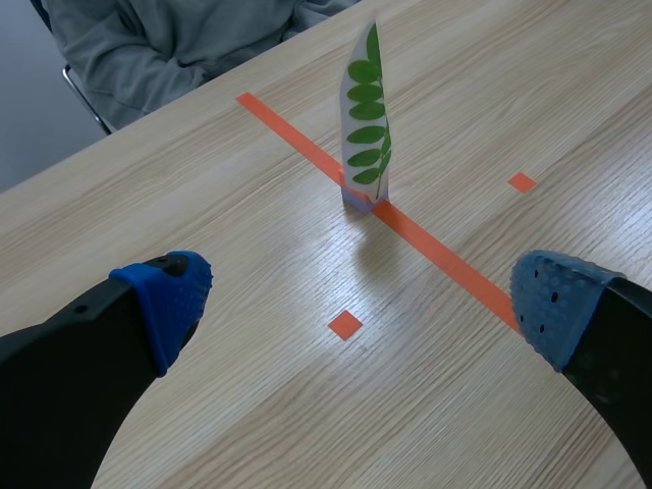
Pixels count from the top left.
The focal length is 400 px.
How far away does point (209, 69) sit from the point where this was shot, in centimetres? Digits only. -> 67.1
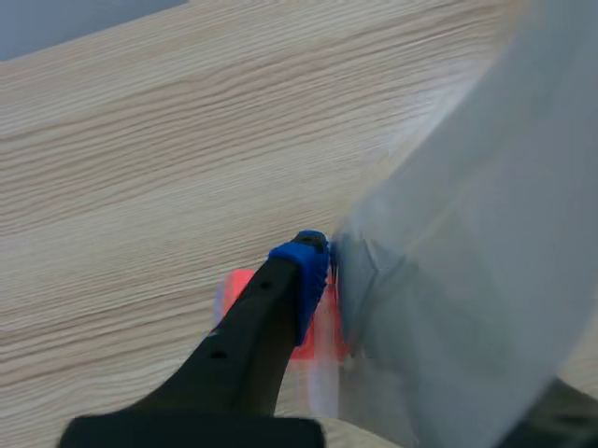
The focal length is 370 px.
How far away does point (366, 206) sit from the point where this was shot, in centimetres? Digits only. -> 19.4
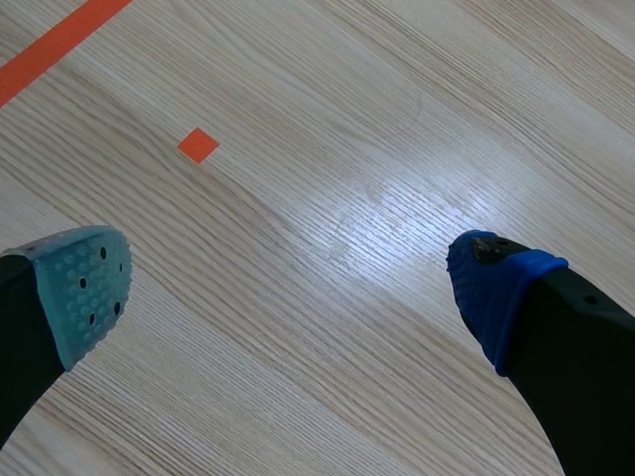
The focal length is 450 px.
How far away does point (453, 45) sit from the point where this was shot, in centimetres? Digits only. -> 37.4
